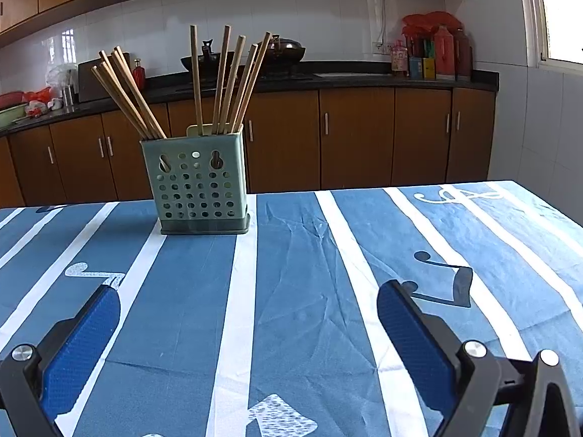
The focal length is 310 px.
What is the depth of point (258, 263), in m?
0.364
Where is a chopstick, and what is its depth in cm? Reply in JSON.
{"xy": [217, 107], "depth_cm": 35.4}
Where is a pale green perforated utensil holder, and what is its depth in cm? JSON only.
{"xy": [195, 172], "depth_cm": 39.8}
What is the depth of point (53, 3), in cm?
138.0
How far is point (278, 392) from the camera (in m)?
0.202
